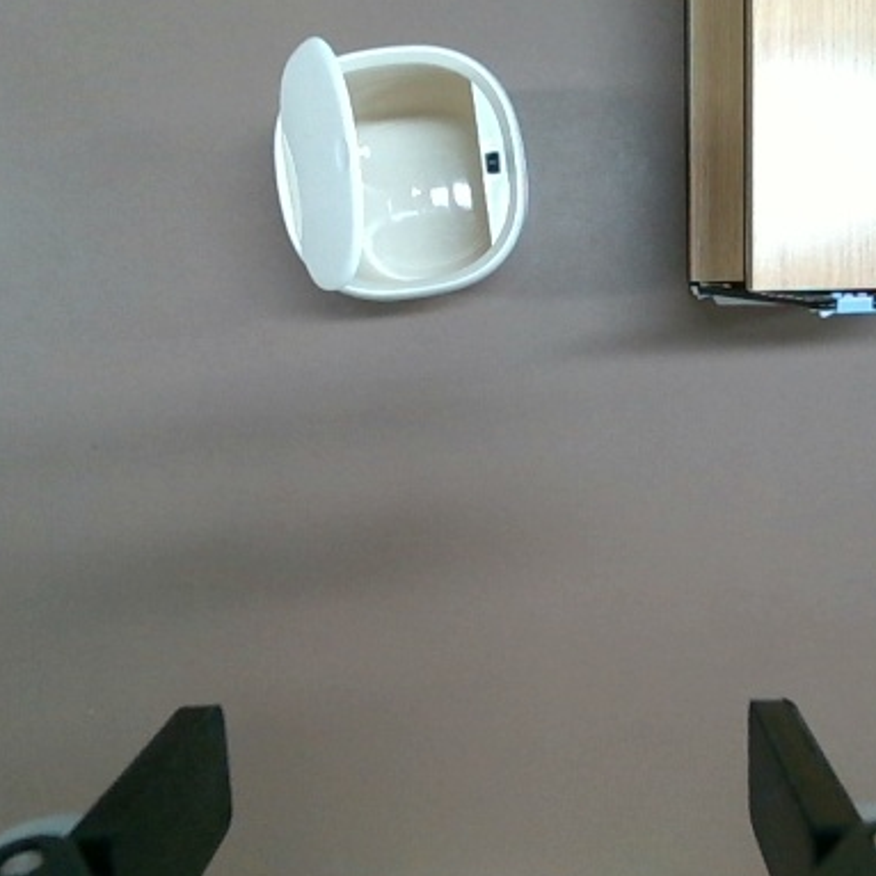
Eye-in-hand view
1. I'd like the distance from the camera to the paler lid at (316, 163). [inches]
17.8
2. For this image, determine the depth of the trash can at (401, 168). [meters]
0.592
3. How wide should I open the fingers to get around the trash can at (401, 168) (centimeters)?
13.5
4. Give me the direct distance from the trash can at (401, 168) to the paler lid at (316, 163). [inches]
5.8
